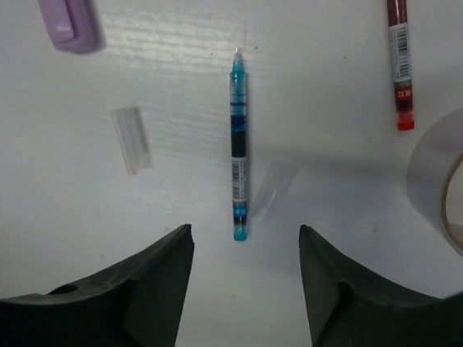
The forward distance from the fingertips along the tool axis to the wide tape roll is 50 mm.
Along the camera's viewing axis, the red pen seen at column 398, row 12 is 168 mm out.
I need to move sideways to line up with the red pen seen at column 398, row 12, and the move is 80 mm to the right.
For the fingertips to be even with the blue pen seen at column 238, row 94, the arm must advance 84 mm.
Horizontally, the wide tape roll is offset from the gripper to the right.
